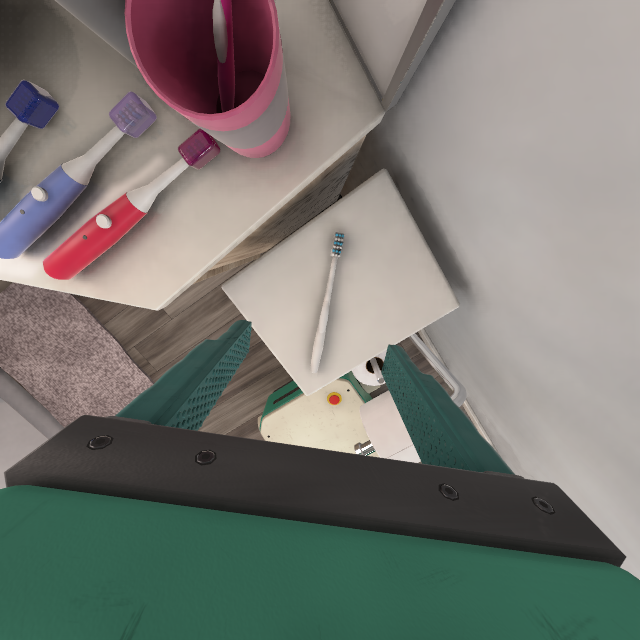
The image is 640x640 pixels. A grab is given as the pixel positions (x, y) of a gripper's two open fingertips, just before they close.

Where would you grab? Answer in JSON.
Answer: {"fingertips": [[313, 303], [338, 308]]}

